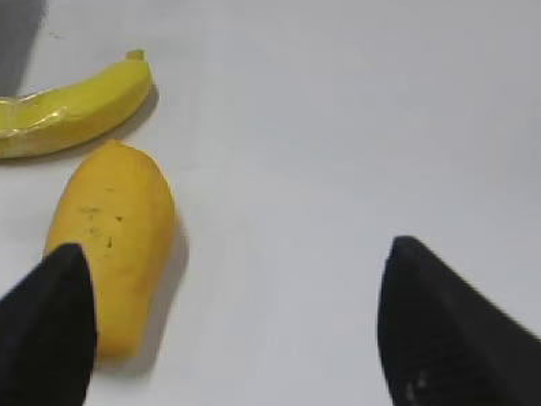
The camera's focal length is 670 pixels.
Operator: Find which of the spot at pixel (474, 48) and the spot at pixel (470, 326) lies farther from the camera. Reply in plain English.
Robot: Looks like the spot at pixel (474, 48).
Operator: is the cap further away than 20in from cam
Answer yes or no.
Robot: I'd need a view that shows the cap, and this one doesn't.
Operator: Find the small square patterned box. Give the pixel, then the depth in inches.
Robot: I can't see the small square patterned box here.
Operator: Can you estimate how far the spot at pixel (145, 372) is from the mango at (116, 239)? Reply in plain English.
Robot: Just about 2.7in.
